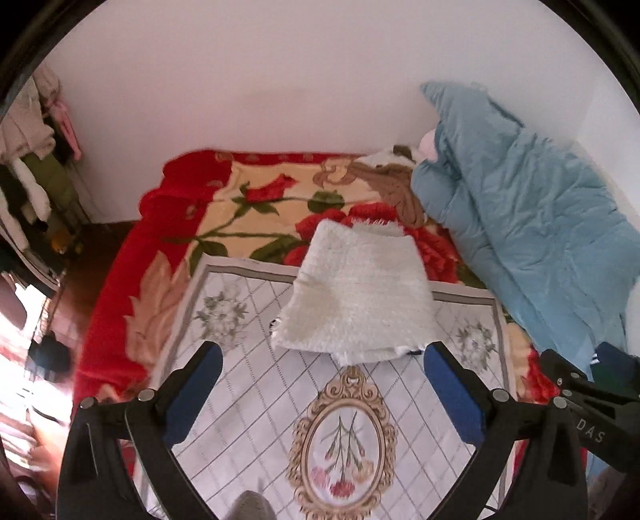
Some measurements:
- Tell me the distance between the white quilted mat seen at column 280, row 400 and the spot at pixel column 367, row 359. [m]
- About 0.186 metres.
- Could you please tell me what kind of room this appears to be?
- A bedroom
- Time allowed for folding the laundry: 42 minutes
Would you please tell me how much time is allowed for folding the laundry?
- The time allowed for folding the laundry is 42 minutes.
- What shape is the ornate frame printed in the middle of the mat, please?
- Oval
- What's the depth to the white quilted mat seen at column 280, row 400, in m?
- About 0.424 metres.
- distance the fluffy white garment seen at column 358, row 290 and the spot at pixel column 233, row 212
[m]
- About 0.479 metres.
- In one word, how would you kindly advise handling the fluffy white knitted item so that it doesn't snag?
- Gently
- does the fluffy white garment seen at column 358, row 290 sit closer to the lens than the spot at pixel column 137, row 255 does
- Yes.
